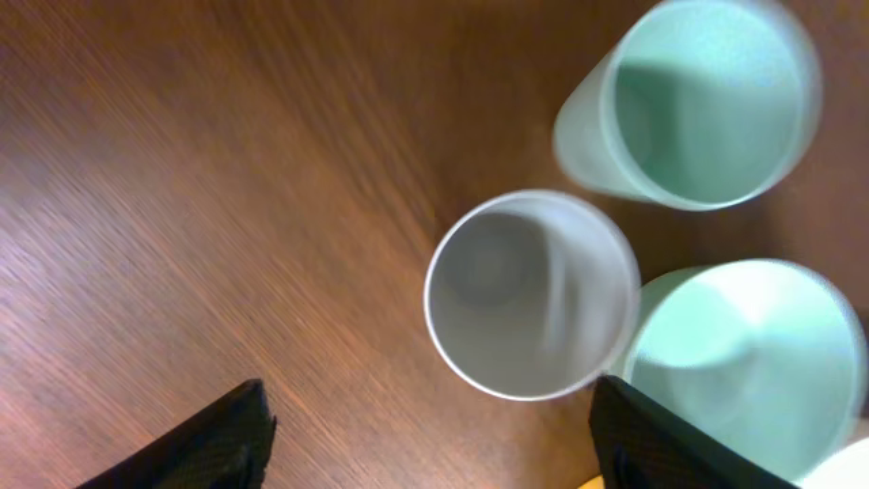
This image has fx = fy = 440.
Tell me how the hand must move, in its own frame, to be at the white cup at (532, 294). right: 5.5 cm, then down: 6.0 cm, then forward: 13.9 cm
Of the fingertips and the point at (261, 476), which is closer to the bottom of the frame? the point at (261, 476)
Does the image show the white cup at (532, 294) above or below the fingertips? above
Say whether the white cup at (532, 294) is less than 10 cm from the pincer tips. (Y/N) N
